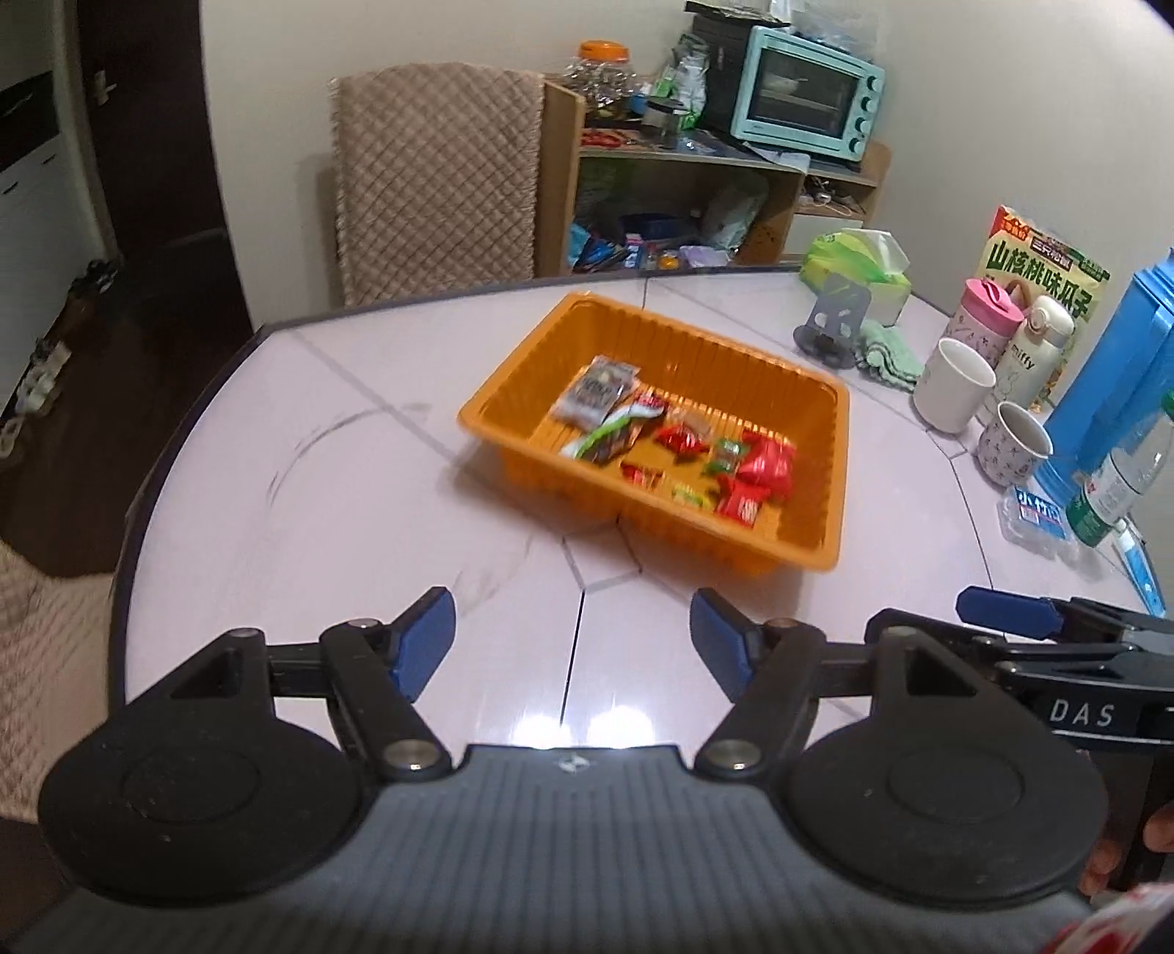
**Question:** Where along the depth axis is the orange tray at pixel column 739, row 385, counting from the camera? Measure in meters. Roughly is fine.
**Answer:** 0.48

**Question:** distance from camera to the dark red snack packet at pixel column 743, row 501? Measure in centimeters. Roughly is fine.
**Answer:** 39

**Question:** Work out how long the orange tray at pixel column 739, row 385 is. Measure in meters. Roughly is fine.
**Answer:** 0.27

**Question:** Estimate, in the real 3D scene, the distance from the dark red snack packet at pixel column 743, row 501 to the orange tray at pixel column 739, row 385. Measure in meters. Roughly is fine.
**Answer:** 0.13

